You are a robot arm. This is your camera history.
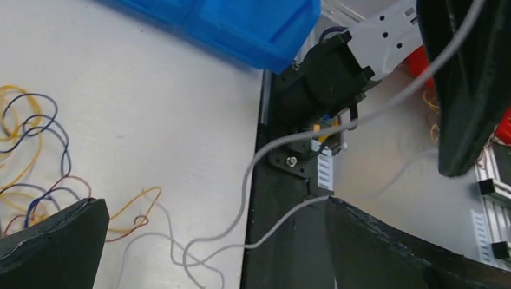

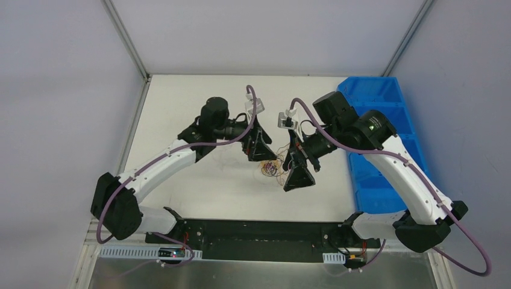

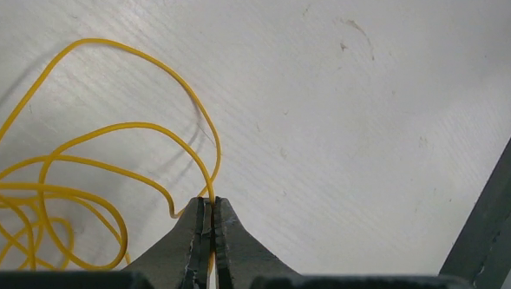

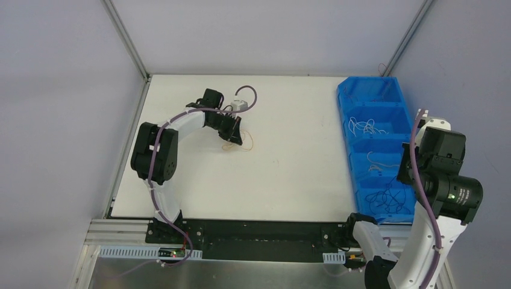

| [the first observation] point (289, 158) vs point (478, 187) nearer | Point (289, 158). |
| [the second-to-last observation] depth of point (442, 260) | 36 centimeters. |
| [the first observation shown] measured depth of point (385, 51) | 41 centimeters. |
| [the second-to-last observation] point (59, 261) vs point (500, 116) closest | Point (59, 261). |
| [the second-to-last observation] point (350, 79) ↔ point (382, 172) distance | 8 centimeters. |
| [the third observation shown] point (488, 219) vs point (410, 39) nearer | Point (410, 39). |
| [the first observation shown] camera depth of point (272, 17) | 60 centimeters. |
